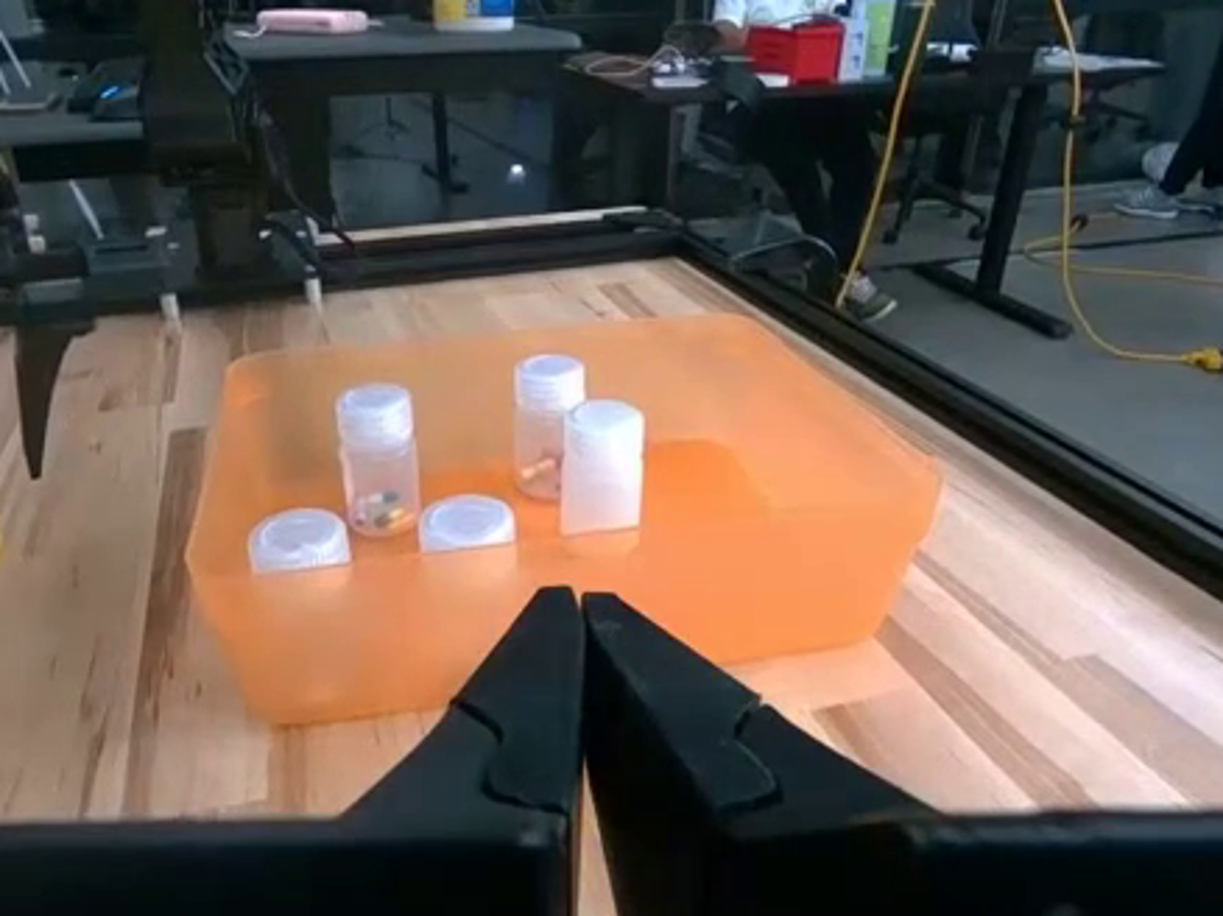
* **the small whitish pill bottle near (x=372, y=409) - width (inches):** 1.2
